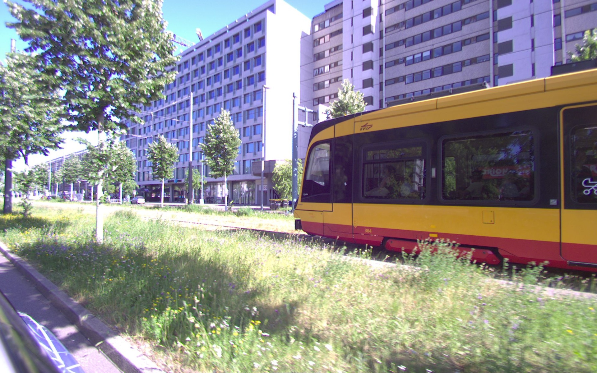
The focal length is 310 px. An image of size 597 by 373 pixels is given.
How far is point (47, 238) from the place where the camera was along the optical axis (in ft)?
24.8

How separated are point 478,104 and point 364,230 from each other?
326 cm

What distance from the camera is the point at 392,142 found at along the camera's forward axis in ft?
21.7

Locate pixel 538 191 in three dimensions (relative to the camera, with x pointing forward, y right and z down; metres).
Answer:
(5.03, 3.96, 0.09)

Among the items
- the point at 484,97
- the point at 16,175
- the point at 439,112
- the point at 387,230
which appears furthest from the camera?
the point at 16,175

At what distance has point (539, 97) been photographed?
5.08 meters

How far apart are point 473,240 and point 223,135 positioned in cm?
1892

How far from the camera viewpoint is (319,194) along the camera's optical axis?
773 cm

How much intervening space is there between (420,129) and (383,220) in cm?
200

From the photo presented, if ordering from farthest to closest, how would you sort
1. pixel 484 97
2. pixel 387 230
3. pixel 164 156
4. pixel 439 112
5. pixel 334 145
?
pixel 164 156
pixel 334 145
pixel 387 230
pixel 439 112
pixel 484 97

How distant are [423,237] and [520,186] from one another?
1.87 meters

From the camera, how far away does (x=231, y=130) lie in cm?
2239

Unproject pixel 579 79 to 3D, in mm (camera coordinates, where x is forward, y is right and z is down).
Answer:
(4762, 4380, -1589)

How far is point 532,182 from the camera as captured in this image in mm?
5099

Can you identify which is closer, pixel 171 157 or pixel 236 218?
pixel 236 218

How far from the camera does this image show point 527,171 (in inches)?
224

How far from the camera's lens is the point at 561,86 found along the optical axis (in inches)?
194

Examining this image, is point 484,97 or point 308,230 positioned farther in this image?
point 308,230

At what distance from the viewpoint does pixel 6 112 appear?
13.6 m

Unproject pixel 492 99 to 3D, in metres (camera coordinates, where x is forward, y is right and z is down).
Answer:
(5.48, 3.52, -1.48)

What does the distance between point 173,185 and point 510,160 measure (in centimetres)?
7537

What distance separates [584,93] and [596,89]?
141 millimetres

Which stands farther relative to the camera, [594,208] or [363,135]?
[363,135]
